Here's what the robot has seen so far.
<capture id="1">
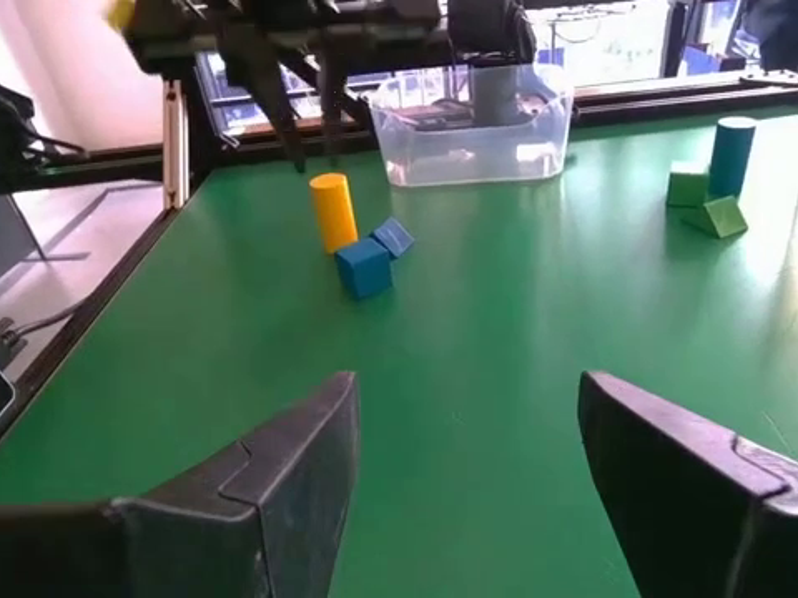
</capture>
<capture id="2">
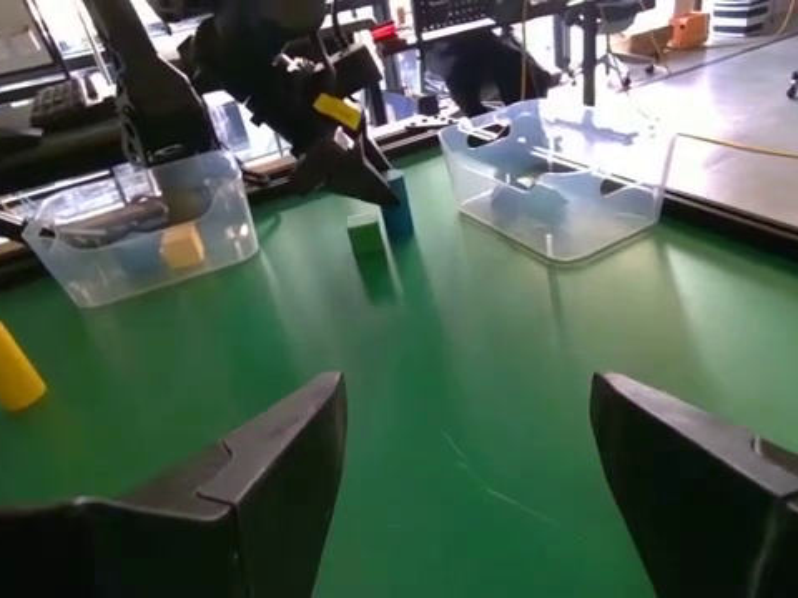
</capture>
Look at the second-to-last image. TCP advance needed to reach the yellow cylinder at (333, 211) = 33.9 centimetres.
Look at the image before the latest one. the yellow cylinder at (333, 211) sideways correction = Left 8.6 centimetres.
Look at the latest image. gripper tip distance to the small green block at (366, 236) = 43.0 centimetres.
